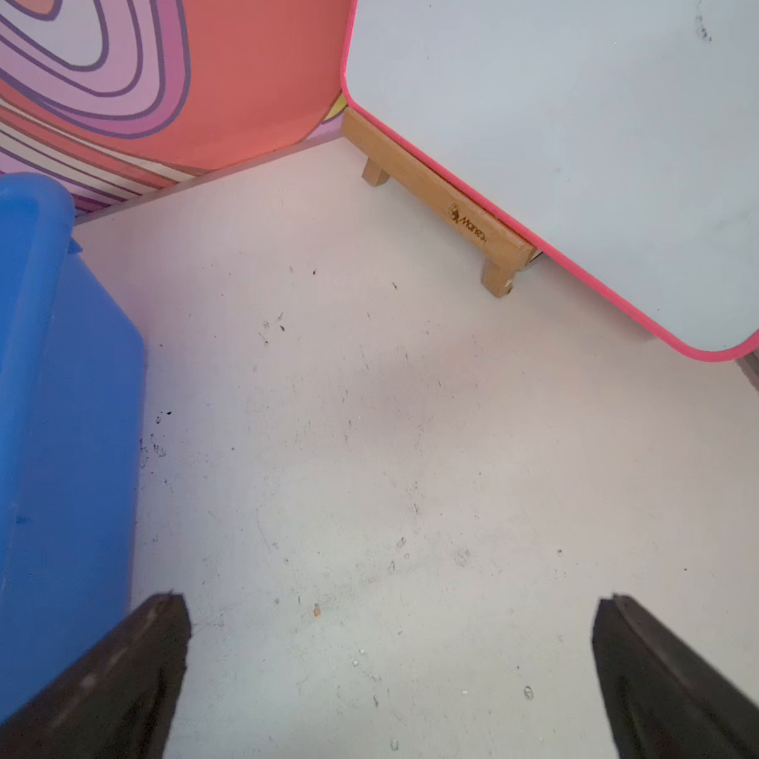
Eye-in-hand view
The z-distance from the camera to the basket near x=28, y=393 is 195 mm.
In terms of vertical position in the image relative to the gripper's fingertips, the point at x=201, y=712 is further down.
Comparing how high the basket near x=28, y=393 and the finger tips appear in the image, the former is higher.
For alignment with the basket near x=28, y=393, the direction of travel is left.
